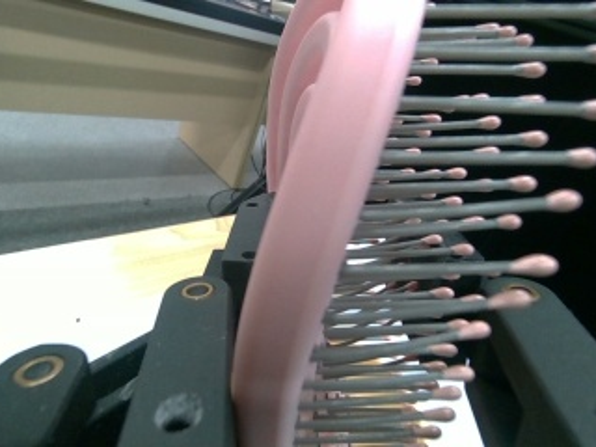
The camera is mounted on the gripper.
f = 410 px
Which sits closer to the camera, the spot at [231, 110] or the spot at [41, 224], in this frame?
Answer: The spot at [41, 224].
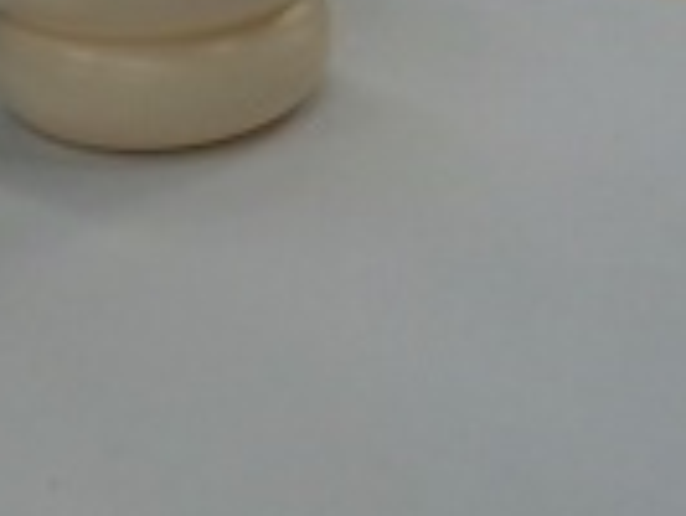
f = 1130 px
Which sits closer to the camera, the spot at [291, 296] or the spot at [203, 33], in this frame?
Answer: The spot at [291, 296].
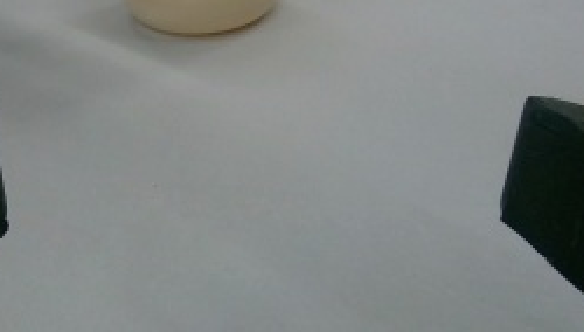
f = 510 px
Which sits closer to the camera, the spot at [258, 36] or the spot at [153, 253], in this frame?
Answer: The spot at [153, 253].
